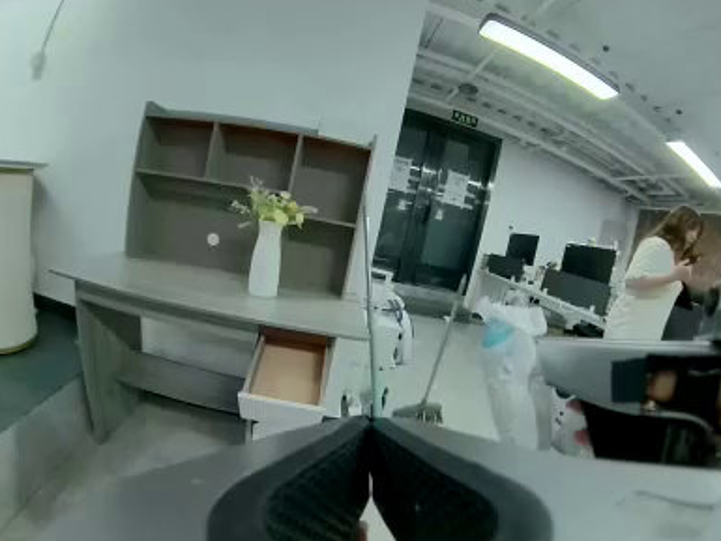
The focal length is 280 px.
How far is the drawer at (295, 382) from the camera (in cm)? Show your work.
True size ~ 20.5 cm
Edge pixels: (248, 374), (325, 388)
Size in pixels = sqrt((325 - 248)**2 + (388 - 374)**2) = 78 px
Distance from the camera = focal length * true size / size in pixels = 280 * 20.5 / 78 = 73.6 cm
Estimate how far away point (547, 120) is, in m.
3.024
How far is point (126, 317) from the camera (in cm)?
92.3
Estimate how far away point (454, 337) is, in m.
3.147
